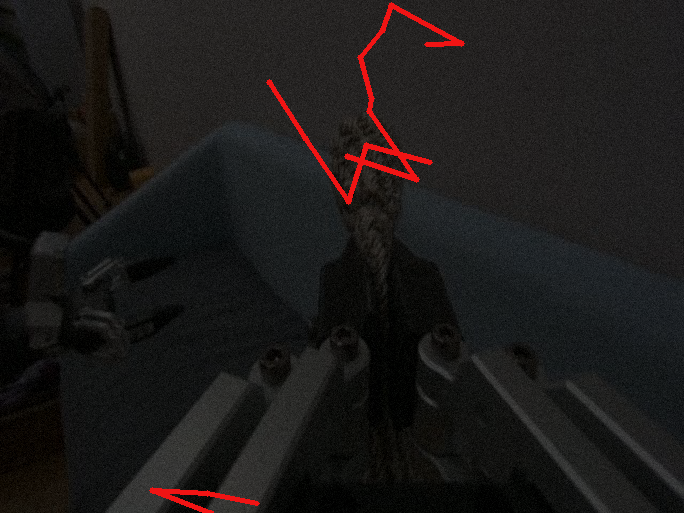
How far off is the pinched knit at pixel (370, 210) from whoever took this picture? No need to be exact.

Around 12 centimeters.

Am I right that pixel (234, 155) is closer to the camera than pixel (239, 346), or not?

No.

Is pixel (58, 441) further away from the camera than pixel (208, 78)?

No.

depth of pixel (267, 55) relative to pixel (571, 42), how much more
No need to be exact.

By about 70 centimeters.

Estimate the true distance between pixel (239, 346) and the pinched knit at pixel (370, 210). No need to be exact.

87 centimeters or so.

